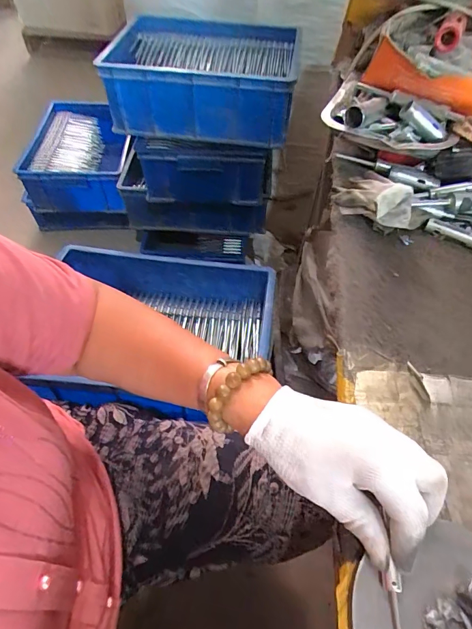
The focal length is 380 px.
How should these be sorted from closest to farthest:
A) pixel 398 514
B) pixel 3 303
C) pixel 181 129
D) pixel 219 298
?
1. pixel 398 514
2. pixel 3 303
3. pixel 219 298
4. pixel 181 129

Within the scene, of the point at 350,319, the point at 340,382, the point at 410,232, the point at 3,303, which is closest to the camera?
the point at 3,303

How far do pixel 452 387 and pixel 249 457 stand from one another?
0.212 meters

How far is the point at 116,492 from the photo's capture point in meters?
0.418

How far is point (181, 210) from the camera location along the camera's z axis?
1065mm

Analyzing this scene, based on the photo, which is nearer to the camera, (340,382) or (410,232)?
(340,382)

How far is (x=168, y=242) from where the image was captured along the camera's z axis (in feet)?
3.928

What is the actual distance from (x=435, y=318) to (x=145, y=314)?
30.4cm

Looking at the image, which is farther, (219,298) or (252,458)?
(219,298)

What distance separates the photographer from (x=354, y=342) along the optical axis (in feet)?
1.262

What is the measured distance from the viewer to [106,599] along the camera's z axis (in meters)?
0.347

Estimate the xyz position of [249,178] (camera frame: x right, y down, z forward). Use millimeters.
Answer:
(33, -316, 894)

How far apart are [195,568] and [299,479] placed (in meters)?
0.253

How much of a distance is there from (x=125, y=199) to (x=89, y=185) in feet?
0.361

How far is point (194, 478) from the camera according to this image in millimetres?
410

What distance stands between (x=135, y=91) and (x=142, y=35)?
0.699ft

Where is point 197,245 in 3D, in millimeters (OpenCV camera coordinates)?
(-118, -212, 1176)

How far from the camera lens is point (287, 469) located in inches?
10.64

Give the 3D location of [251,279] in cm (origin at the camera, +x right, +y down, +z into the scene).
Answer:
(2.8, -6.4, 70.5)

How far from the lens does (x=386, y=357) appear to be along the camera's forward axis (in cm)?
37.7

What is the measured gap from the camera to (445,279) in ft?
1.465

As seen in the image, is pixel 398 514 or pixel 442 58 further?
pixel 442 58

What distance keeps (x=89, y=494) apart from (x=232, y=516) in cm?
14.7
